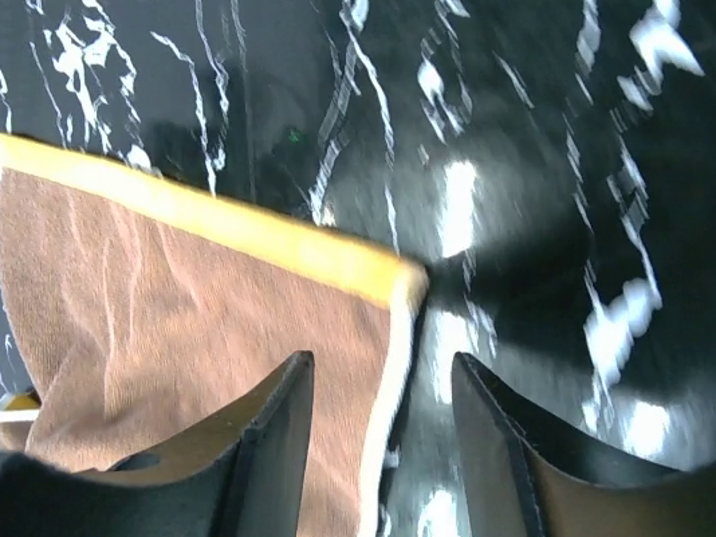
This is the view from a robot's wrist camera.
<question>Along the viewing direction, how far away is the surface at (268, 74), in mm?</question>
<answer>175 mm, roughly.</answer>
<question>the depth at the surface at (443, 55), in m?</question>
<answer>Depth: 0.142 m.</answer>
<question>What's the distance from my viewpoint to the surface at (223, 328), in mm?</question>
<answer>It's 212 mm away.</answer>
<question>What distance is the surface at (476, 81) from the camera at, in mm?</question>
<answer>That's 139 mm.</answer>
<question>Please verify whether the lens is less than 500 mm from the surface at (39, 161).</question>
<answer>Yep</answer>
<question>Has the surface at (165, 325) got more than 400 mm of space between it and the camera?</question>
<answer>Nope</answer>
